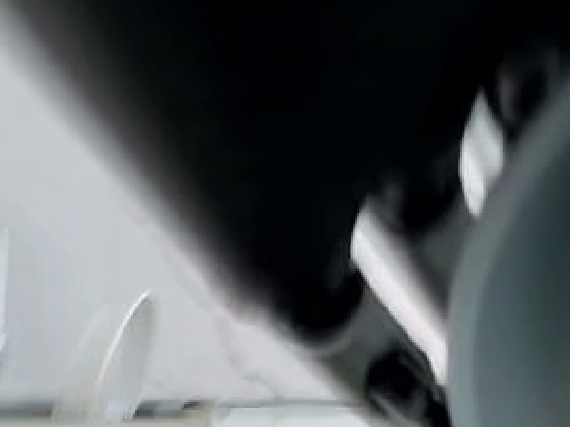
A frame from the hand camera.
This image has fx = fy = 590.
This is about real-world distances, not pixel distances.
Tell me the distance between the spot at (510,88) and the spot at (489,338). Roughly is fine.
approximately 30 mm
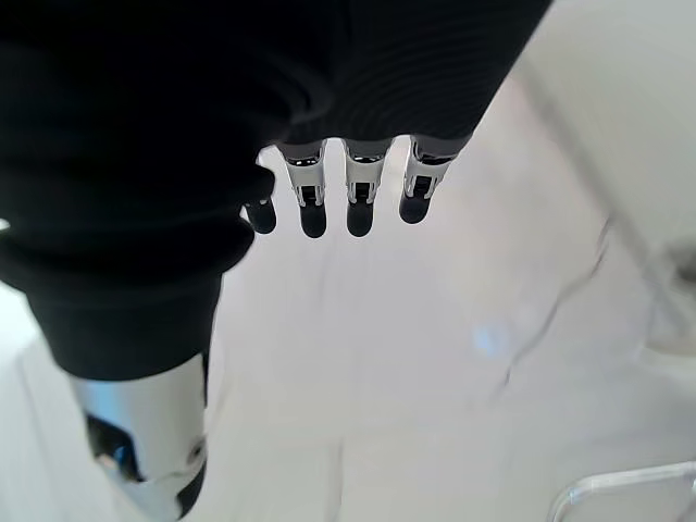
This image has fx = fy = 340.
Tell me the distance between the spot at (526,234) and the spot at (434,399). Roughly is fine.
approximately 343 mm
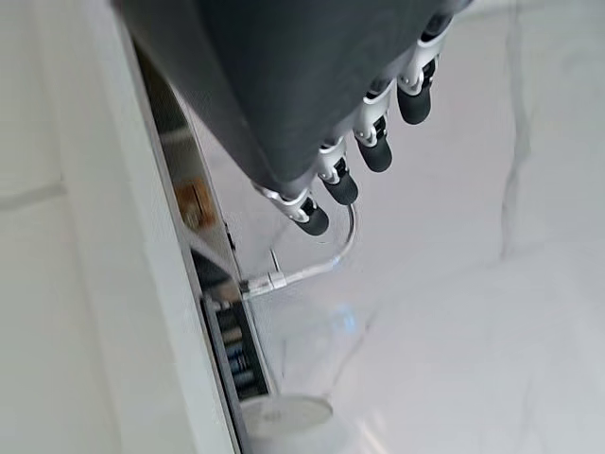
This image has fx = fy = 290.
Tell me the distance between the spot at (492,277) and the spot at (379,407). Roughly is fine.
approximately 325 mm
